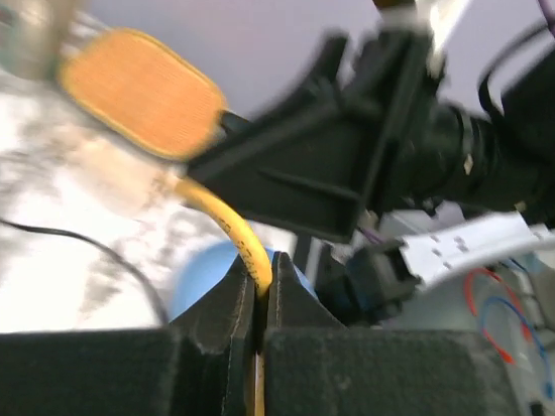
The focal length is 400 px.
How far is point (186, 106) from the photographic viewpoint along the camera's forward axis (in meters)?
0.59

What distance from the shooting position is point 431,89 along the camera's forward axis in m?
0.18

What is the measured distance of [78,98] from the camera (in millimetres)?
492

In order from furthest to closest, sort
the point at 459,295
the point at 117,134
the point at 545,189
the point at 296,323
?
1. the point at 459,295
2. the point at 117,134
3. the point at 545,189
4. the point at 296,323

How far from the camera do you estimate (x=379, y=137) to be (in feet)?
0.58

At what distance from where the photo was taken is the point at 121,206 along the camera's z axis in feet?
1.54

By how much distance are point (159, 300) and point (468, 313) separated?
1.899ft

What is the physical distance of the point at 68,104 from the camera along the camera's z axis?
19.69 inches

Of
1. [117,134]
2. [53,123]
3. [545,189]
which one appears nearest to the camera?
[545,189]

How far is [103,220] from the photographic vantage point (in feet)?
1.47

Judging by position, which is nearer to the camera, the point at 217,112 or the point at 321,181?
the point at 321,181

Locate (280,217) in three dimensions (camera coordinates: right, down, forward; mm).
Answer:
(1, 4, 191)

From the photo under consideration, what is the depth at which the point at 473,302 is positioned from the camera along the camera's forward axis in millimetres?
739

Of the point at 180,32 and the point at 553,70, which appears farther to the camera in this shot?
the point at 180,32

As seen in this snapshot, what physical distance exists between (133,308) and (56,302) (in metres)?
0.07

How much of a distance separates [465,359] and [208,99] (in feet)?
2.08

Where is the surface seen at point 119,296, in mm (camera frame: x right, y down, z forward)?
(-164, 93, 415)

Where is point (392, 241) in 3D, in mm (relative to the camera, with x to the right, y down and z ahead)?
(139, 40, 476)

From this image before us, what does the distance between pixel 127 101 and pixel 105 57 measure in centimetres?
7.6

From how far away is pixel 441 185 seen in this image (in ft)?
0.68

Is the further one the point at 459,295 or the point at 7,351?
the point at 459,295

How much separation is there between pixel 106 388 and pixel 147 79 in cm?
60.5

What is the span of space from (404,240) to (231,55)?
1.325ft
